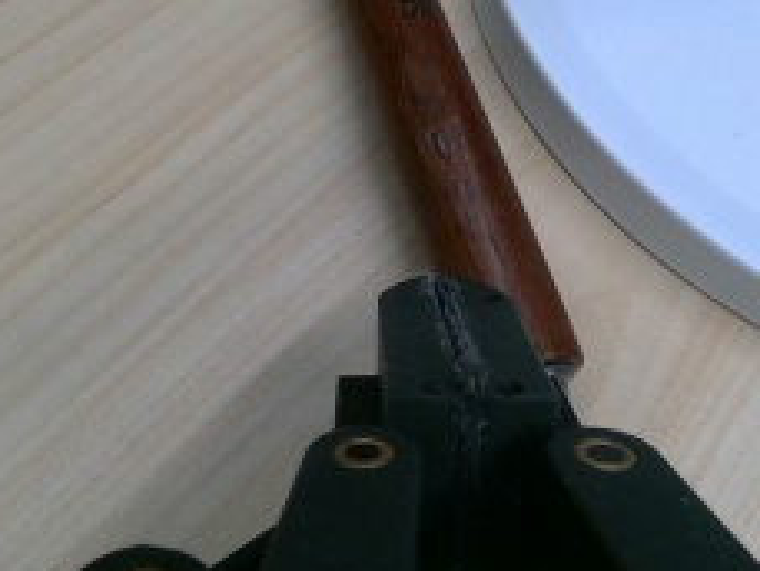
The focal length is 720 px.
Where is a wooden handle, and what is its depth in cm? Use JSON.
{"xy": [479, 234], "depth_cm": 9.8}
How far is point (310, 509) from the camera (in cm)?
6.3
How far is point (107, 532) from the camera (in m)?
0.110
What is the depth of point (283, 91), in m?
0.142
